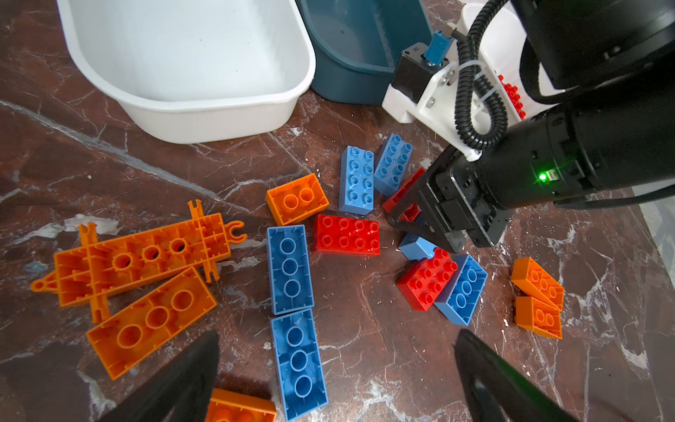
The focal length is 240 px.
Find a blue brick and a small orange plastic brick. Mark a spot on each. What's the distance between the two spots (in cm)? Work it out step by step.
Blue brick: pixel (294, 331), depth ≈ 18.5 cm
Small orange plastic brick: pixel (148, 323), depth ≈ 15.2 cm
Offset across the image ≈ 9.0 cm
Depth offset = 18.5 - 15.2 = 3.3 cm
Straight-line distance = √(offset across the image² + depth offset²) = √(9.0² + 3.3²) = 9.6 cm
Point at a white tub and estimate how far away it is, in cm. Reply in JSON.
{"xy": [205, 68], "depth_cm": 23.8}
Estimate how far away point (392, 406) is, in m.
0.212
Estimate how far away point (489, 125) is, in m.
0.170
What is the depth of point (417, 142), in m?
0.320
